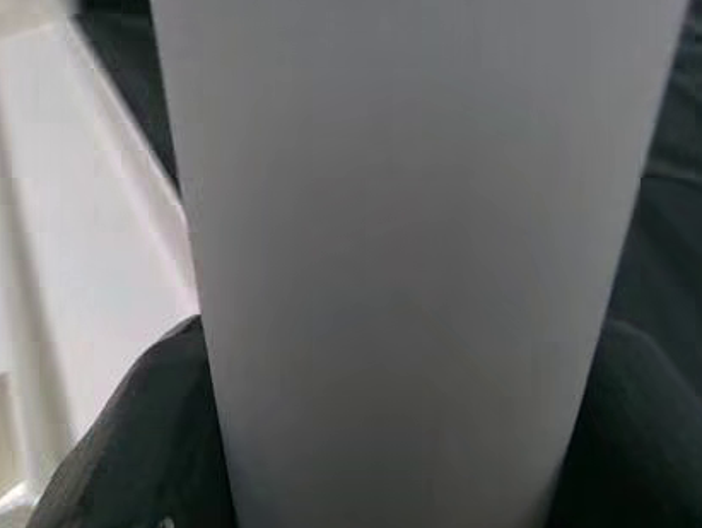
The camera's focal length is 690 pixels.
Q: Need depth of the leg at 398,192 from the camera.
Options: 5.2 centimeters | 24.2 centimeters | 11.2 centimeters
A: 5.2 centimeters
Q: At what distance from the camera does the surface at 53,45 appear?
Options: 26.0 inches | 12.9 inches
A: 12.9 inches
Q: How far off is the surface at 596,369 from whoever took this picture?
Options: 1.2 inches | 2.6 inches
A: 2.6 inches
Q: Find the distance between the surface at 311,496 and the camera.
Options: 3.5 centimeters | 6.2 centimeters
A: 6.2 centimeters
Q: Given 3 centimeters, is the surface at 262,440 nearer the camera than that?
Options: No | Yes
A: No
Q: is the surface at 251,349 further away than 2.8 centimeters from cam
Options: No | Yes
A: Yes
